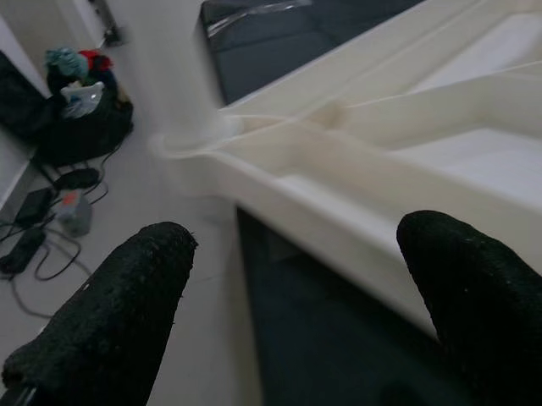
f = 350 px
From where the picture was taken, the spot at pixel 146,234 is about 87mm away.
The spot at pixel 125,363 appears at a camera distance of 64mm.
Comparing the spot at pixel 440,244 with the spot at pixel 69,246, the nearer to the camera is the spot at pixel 440,244.
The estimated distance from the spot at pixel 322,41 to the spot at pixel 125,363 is 426mm.
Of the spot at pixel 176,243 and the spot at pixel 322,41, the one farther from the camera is the spot at pixel 322,41.
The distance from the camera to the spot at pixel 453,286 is 76mm.
